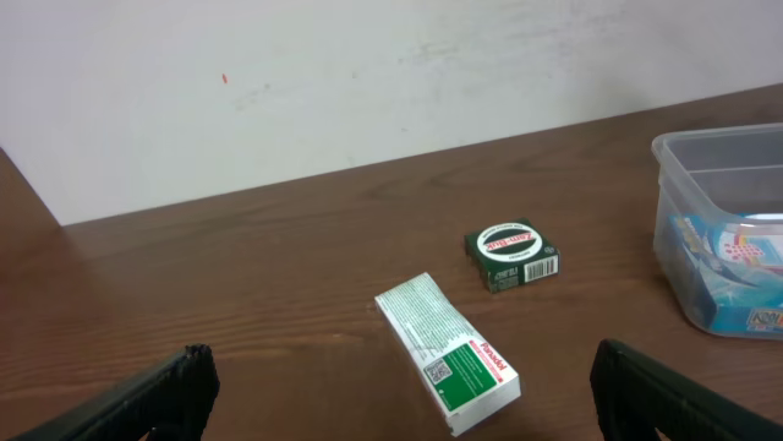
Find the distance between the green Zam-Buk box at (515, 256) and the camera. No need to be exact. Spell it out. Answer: Thirty-four centimetres.
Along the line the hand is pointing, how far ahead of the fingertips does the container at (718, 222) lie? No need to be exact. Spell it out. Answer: Thirteen centimetres.
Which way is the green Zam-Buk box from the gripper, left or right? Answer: Right.
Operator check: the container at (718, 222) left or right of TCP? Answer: Right.
